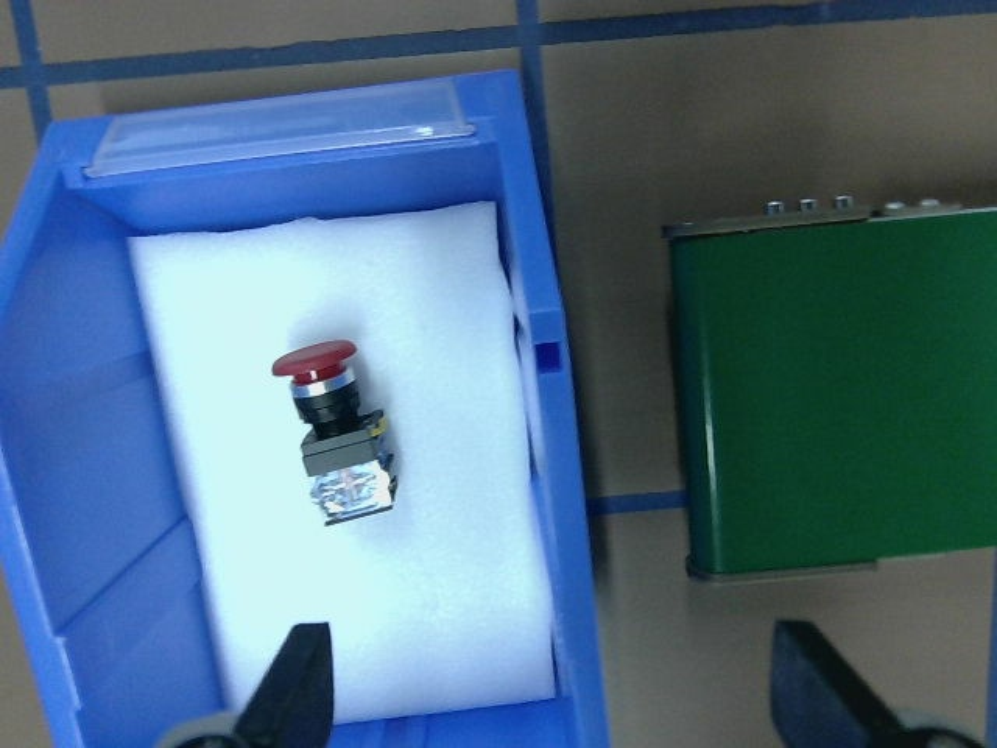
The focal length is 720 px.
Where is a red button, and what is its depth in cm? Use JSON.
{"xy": [320, 362], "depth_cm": 31.3}
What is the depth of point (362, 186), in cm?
31.3
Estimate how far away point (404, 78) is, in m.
0.346
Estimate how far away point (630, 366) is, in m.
0.375
